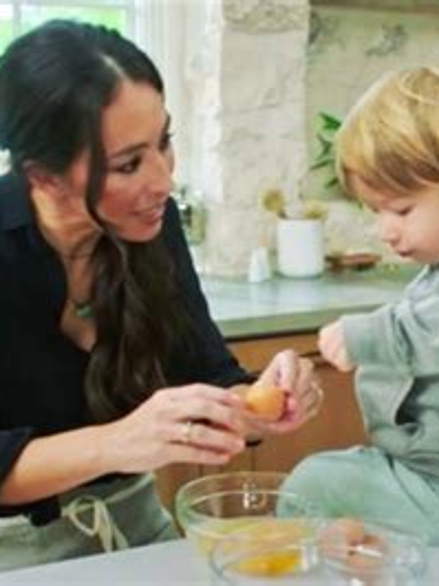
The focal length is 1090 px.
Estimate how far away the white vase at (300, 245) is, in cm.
300.2
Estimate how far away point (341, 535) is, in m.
1.107
